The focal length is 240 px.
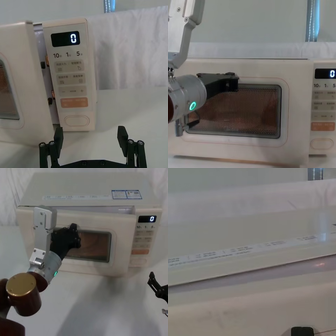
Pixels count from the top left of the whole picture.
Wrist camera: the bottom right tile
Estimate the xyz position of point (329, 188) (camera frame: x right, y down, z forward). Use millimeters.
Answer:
(188, -155, 559)

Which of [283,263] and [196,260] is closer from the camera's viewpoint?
[283,263]

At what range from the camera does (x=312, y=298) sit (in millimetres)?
169

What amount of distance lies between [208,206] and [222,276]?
0.346 meters

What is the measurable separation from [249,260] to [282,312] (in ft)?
0.208

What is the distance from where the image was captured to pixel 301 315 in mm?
171

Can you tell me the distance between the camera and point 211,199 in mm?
514

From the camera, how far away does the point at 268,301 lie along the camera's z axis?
0.553 ft

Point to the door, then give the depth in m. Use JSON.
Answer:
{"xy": [274, 303], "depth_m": 0.169}

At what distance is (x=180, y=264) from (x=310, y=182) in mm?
431

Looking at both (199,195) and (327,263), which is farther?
(199,195)

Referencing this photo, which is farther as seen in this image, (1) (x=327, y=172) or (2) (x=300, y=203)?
(1) (x=327, y=172)

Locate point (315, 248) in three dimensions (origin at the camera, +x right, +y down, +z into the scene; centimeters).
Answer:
(6.3, -0.4, 23.3)

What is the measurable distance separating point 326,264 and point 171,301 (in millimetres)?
129

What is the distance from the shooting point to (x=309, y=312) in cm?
17.0

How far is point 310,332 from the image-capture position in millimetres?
167

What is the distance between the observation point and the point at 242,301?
16.8cm

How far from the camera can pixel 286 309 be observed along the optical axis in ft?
0.556
